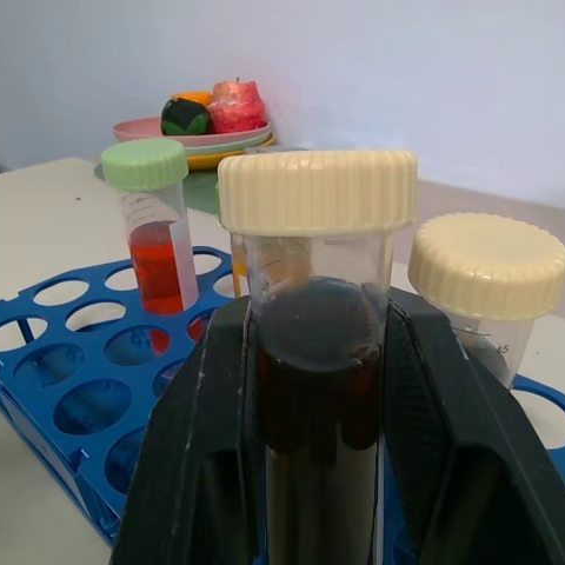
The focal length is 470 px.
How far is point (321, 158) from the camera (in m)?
0.066
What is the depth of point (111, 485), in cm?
12.5
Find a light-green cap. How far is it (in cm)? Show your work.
Location: (141, 165)
Endpoints: (102, 170), (186, 160)
Size in the image = √((186 - 102)² + (170 - 160)²) = 85 px
Physical size ≈ 3.2 cm
Depth = focal length × physical size / size in the image = 470 × 3.2 / 85 = 17.7 cm
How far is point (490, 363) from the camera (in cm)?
11.7
